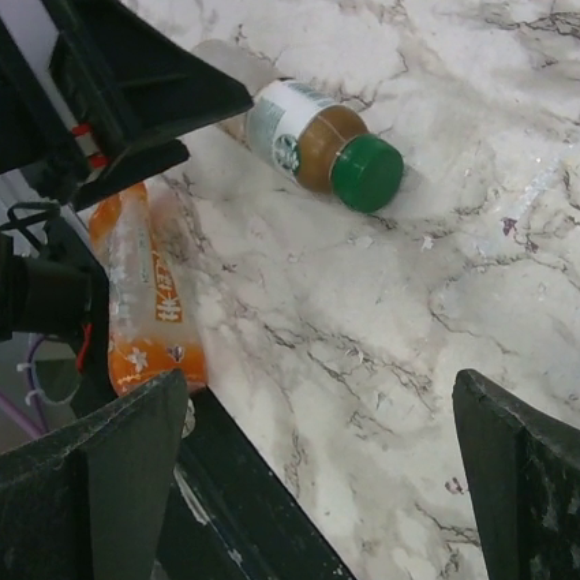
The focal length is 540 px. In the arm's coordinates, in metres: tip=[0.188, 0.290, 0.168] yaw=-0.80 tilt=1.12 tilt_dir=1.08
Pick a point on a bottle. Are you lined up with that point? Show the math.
Bottle: pixel (305, 134)
Going straight down, the gripper lands at: (489, 389)
Gap right in the picture: about -0.076 m
Gap up in the picture: about 0.139 m
Picture right, in the arm's axes = (cos(yaw), sin(yaw)) = (cos(-0.80), sin(-0.80)) = (0.697, -0.717)
Picture up, in the arm's axes = (-sin(yaw), cos(yaw)) = (0.717, 0.697)
Move = gap right * picture right + gap up * picture up = -0.076 * (0.697, -0.717) + 0.139 * (0.717, 0.697) = (0.047, 0.151) m
Goal = tip + move = (0.188, 0.290) + (0.047, 0.151) = (0.235, 0.441) m
Distance to move = sqrt(0.047^2 + 0.151^2) = 0.158 m
Lined up (within 0.02 m)? 0.158 >= 0.02, so no
